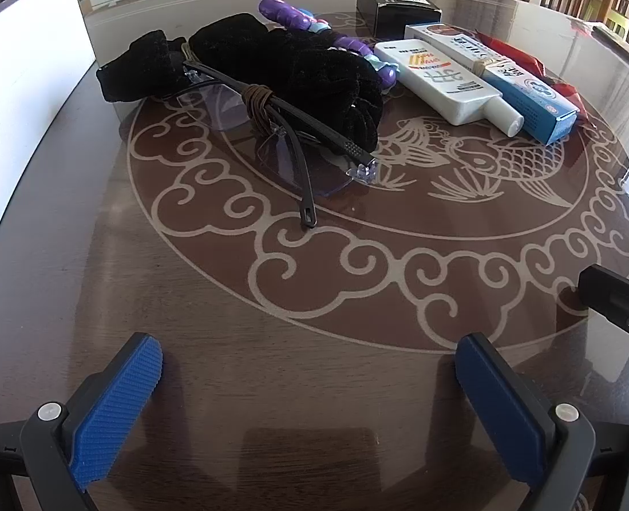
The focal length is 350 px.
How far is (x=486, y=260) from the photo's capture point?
0.429ft

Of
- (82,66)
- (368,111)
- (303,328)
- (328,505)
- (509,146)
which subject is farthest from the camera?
(82,66)

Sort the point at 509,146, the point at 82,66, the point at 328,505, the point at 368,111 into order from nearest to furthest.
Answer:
the point at 328,505 → the point at 368,111 → the point at 509,146 → the point at 82,66

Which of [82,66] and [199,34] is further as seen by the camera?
[82,66]

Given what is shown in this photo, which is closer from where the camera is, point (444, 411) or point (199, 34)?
point (444, 411)

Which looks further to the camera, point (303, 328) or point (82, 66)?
point (82, 66)

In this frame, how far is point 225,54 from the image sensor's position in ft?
0.568

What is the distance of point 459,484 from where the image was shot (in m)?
0.086

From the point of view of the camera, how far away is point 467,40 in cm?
20.5

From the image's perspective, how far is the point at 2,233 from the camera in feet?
0.444

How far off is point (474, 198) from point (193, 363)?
13.5 centimetres

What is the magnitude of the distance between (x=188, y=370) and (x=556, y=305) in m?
0.141

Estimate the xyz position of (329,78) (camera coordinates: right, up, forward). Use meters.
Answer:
(0.007, 0.074, 0.135)

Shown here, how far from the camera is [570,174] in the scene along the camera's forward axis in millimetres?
161

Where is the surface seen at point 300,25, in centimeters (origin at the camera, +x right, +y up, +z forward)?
(-0.8, 15.3, 19.8)

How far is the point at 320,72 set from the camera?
0.447 feet

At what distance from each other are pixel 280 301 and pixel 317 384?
0.032 metres

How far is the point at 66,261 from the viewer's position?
128 mm

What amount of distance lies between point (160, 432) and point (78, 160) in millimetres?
156

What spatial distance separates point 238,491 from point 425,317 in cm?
8.4

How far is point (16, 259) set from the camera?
0.127 m

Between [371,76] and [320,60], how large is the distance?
0.92 inches

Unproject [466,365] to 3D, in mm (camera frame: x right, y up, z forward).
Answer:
(48, -35, 99)
